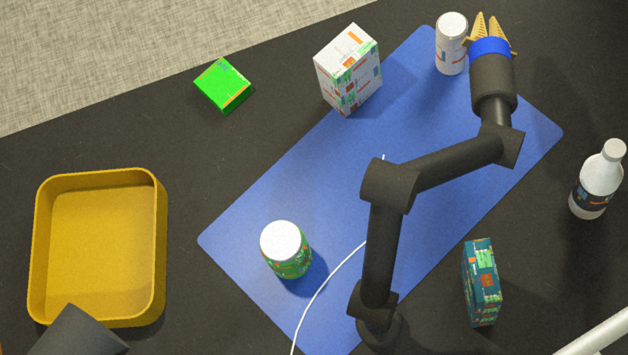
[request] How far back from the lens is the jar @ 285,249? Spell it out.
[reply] one hundred thirty-one centimetres
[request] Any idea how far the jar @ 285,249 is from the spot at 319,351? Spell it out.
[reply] eighteen centimetres
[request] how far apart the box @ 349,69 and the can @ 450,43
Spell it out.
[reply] eighteen centimetres
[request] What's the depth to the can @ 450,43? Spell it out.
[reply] one hundred thirty-nine centimetres
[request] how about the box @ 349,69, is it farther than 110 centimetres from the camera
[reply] yes
